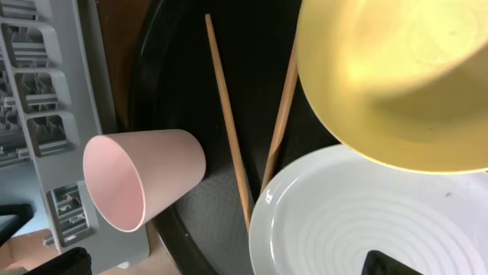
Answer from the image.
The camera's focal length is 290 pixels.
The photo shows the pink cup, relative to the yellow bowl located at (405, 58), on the left.
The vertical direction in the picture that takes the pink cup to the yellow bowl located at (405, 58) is up.
